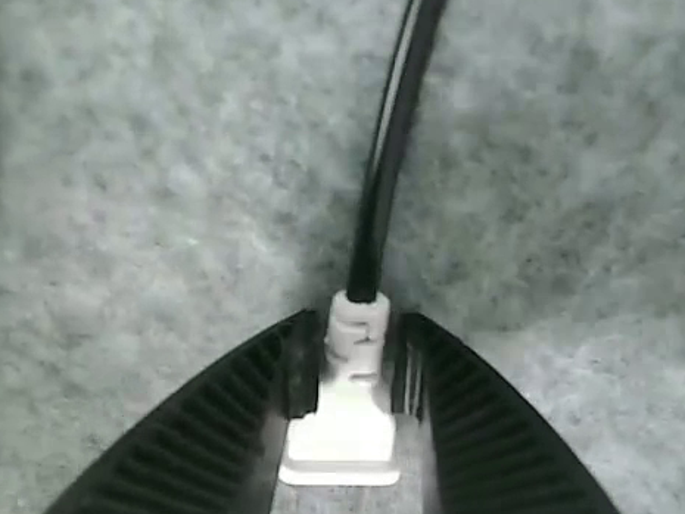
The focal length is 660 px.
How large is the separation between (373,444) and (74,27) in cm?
8.6

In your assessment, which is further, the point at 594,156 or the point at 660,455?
the point at 660,455

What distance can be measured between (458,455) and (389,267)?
0.034m

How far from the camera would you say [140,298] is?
11.9 cm

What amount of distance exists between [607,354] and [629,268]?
0.063 feet

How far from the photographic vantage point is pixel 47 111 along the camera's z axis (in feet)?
0.327

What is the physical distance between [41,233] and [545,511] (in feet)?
0.288

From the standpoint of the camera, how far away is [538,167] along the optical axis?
100mm

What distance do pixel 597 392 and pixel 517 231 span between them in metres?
0.041

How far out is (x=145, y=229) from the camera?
4.37 inches

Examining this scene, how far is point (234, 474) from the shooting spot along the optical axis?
0.091 m

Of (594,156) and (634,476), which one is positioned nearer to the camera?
(594,156)

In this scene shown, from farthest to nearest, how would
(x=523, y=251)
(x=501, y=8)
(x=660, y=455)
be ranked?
(x=660, y=455), (x=523, y=251), (x=501, y=8)

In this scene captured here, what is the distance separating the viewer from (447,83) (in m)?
0.093

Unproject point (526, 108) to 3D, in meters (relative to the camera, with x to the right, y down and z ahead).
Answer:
(0.027, -0.022, 0.095)

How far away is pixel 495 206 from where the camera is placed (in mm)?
105

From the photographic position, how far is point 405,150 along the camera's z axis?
3.93 inches

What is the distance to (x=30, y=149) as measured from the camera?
0.104 m

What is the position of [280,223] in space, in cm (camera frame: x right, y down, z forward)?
(-1.0, -0.6, 10.9)

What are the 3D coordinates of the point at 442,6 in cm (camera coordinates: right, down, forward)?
(1.3, -3.3, 8.6)

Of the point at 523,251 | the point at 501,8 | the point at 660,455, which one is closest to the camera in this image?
the point at 501,8
